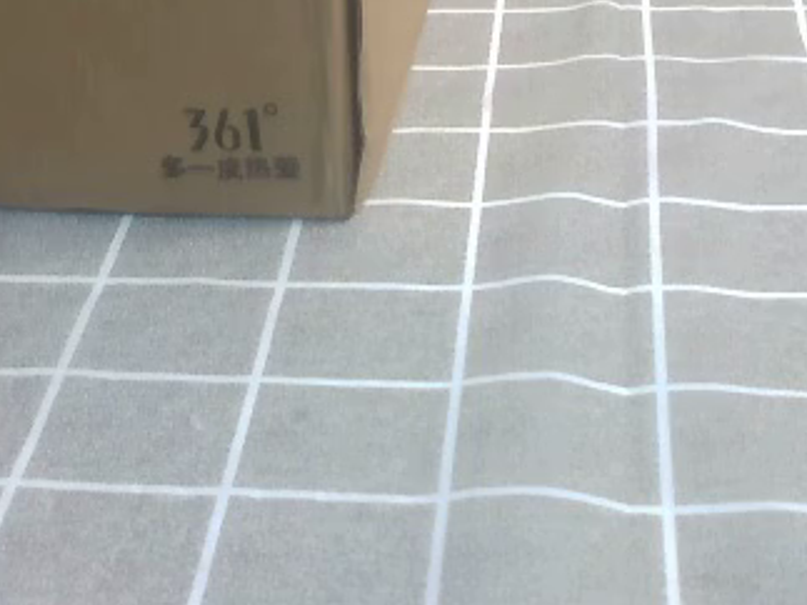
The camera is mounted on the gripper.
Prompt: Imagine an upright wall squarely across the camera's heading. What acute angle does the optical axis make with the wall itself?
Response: 54 degrees

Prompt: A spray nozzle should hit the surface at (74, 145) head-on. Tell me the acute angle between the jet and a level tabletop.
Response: 6 degrees

